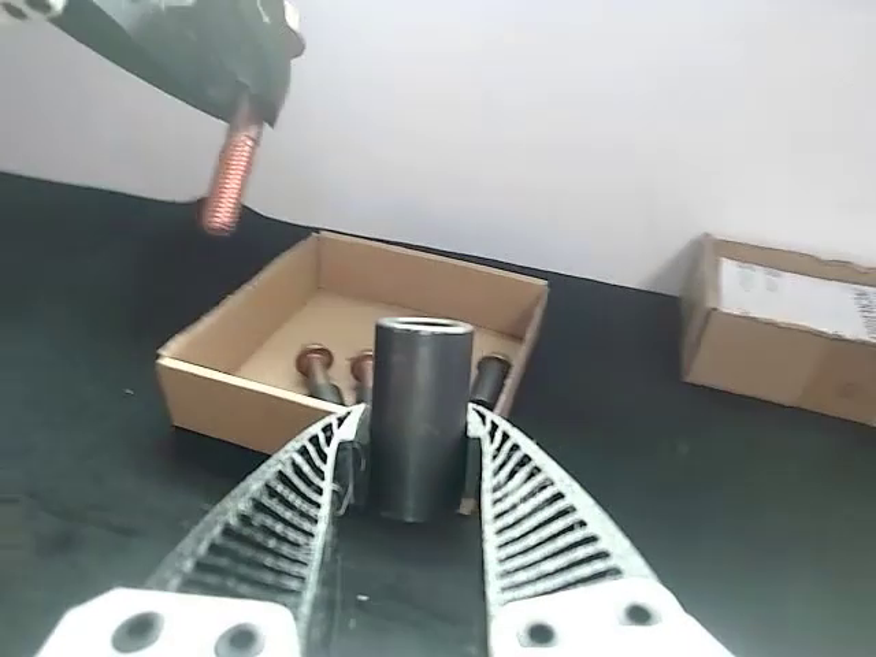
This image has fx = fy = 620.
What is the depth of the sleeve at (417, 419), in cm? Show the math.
Physical size ≈ 1.8 cm
Opposite edges: (371, 416), (464, 422)
Size in pixels = √((464 - 371)² + (422 - 416)²) = 93 px
Depth = focal length · physical size / size in pixels = 620 · 1.8 / 93 = 12.0 cm
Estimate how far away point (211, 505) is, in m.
0.272
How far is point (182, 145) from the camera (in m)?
0.501
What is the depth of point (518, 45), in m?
0.400
